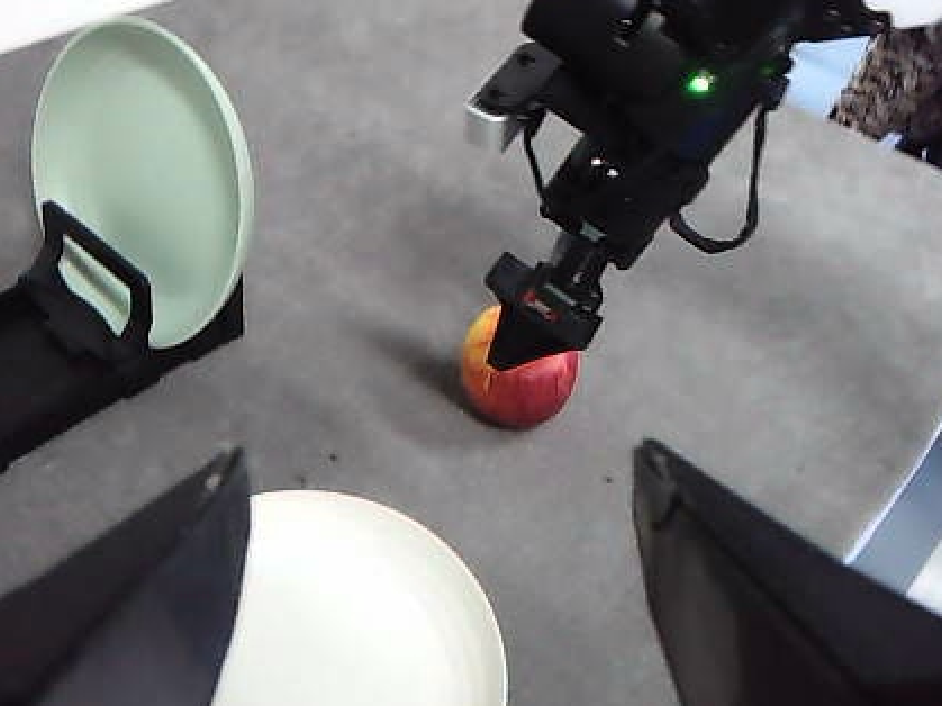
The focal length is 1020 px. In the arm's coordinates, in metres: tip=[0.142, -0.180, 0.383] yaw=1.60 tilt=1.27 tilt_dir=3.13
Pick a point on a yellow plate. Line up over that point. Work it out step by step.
Yellow plate: pixel (369, 653)
Going straight down, the gripper lands: below the image
Offset right in the image ≈ 0.004 m
Offset up in the image ≈ 0.200 m
Image right, in the arm's axes = (cos(yaw), sin(yaw)) = (cos(1.60), sin(1.60)) = (-0.029, 1.000)
Image up, in the arm's axes = (-sin(yaw), cos(yaw)) = (-1.000, -0.029)
Move = offset right × image right + offset up × image up = 0.004 × (-0.029, 1.000) + 0.200 × (-1.000, -0.029) = (-0.200, -0.002) m
New position = tip + move = (0.142, -0.180) + (-0.200, -0.002) = (-0.058, -0.182) m
Length of the move = √((-0.200)² + (-0.002)²) = 0.200 m
Lined up before moving (within 0.02 m)? 0.200 ≥ 0.02, so no
